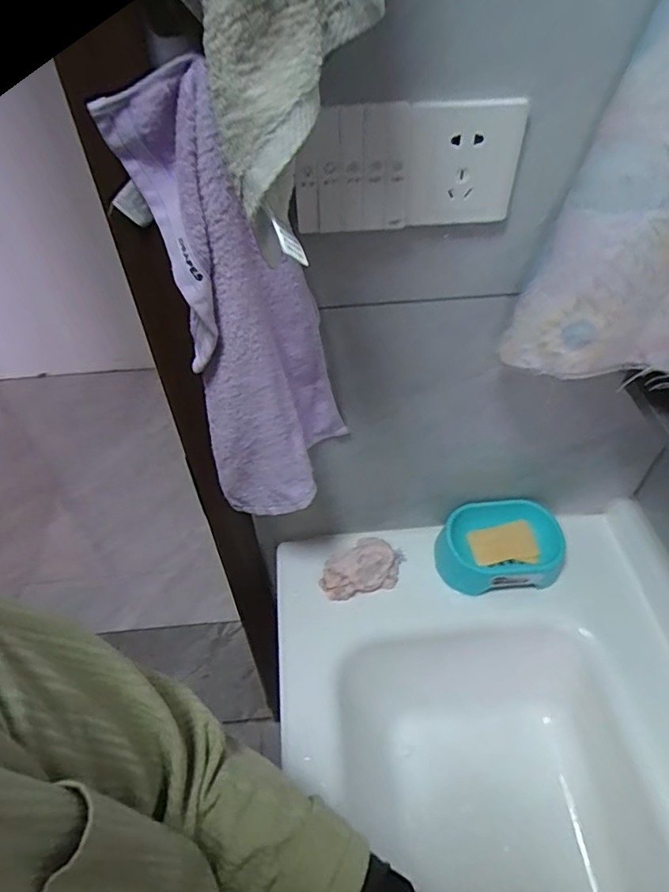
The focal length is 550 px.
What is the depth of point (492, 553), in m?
0.715
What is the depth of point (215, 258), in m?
0.443
